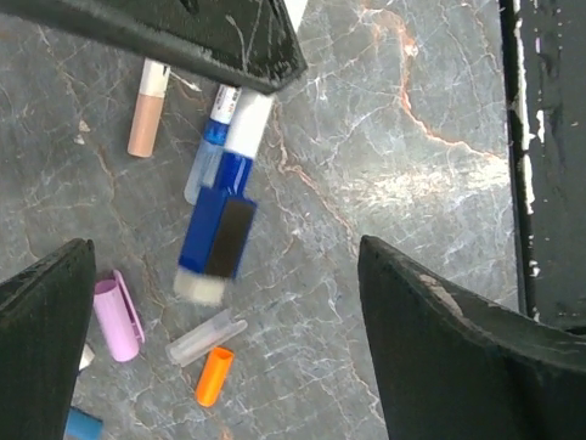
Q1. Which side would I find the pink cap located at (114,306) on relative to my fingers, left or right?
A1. left

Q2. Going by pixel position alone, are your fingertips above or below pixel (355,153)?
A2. below

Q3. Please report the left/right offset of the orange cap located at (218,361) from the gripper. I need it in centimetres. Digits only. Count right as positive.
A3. -0.5

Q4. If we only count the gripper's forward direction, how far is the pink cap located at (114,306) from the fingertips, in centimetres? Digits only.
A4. 3.9

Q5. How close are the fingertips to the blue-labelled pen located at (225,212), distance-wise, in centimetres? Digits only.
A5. 1.9

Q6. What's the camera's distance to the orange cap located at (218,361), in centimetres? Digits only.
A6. 27.7

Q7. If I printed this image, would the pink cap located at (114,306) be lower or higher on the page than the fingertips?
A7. lower

